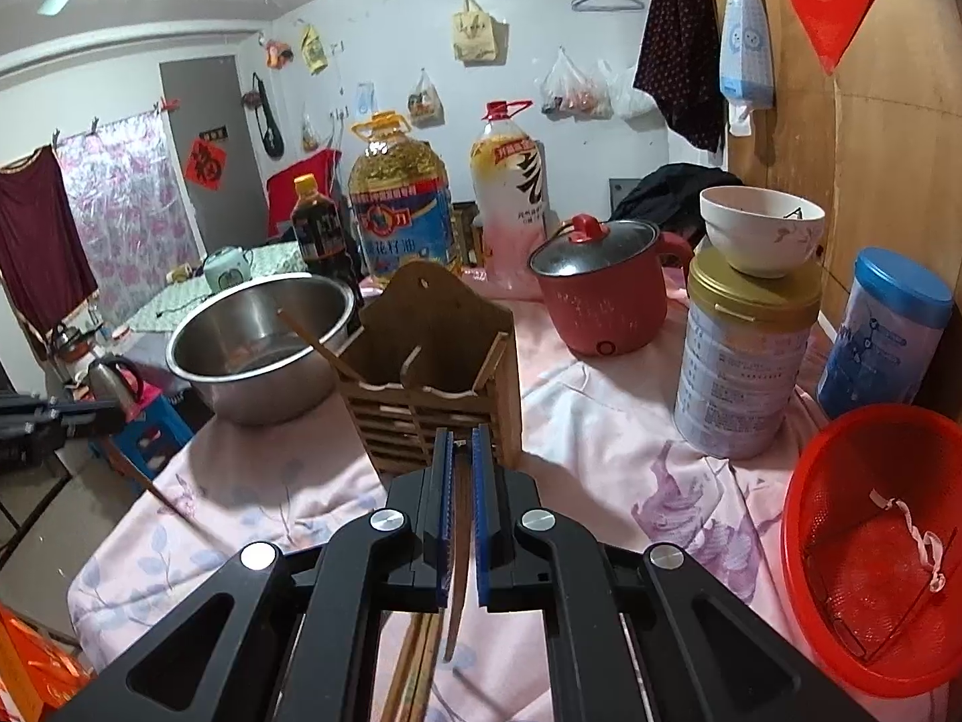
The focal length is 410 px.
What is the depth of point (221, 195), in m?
2.542
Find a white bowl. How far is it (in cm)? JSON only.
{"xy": [766, 233], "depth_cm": 23.7}
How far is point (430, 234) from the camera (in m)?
0.650
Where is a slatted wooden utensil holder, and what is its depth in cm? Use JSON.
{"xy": [431, 351], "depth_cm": 35.0}
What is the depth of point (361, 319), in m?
0.373
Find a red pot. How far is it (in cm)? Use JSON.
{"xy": [598, 273], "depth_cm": 42.0}
